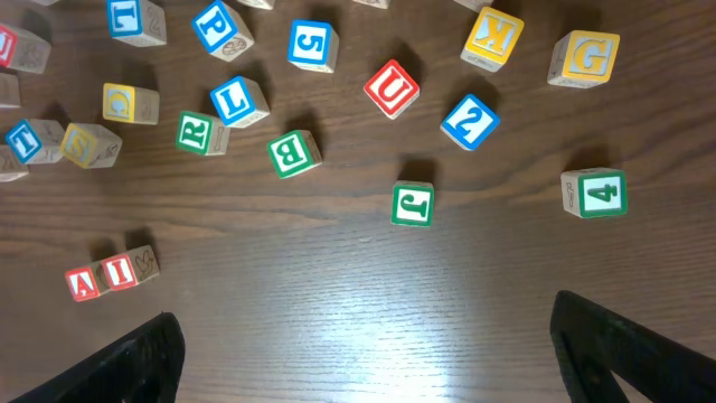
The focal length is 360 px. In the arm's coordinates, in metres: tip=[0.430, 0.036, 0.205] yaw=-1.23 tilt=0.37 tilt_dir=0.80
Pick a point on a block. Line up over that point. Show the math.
Block: pixel (595, 197)
Going straight down, the gripper lands at: (396, 222)
Gap right in the picture: about 0.136 m
Gap up in the picture: about 0.023 m
Picture right, in the arm's axes = (cos(yaw), sin(yaw)) = (cos(-1.23), sin(-1.23)) = (0.334, -0.942)
Picture up, in the arm's axes = (-sin(yaw), cos(yaw)) = (0.942, 0.334)
Move = gap right * picture right + gap up * picture up = 0.136 * (0.334, -0.942) + 0.023 * (0.942, 0.334) = (0.067, -0.120) m
Target = tip + move = (0.430, 0.036) + (0.067, -0.120) = (0.497, -0.084) m
Length of the move = sqrt(0.067^2 + (-0.120)^2) = 0.137 m
Lined up before the move (within 0.02 m)? 0.137 >= 0.02, so no
